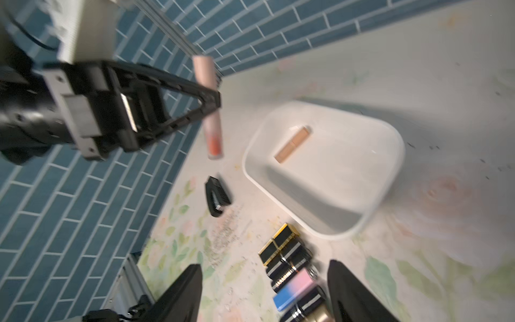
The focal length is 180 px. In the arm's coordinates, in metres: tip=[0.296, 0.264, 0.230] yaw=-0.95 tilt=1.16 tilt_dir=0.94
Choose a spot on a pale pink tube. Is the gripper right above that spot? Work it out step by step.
Pale pink tube: at (202, 76)
Where the gripper would land: (356, 286)
Error right in the image ~ -0.042 m
Error up in the image ~ 0.153 m
Image right, in the arm's axes = (cos(yaw), sin(yaw)) = (cos(-0.95), sin(-0.95)) = (0.582, -0.813)
Image up, in the arm's axes = (-sin(yaw), cos(yaw)) = (0.813, 0.582)
Move = error right * image right + error up * image up = -0.042 * (0.582, -0.813) + 0.153 * (0.813, 0.582) = (0.100, 0.123) m
Goal = tip + move = (0.296, 0.264) + (0.100, 0.123) = (0.396, 0.387) m
Length of the move = sqrt(0.100**2 + 0.123**2) = 0.159 m
Lined up (within 0.02 m)? 0.159 >= 0.02, so no
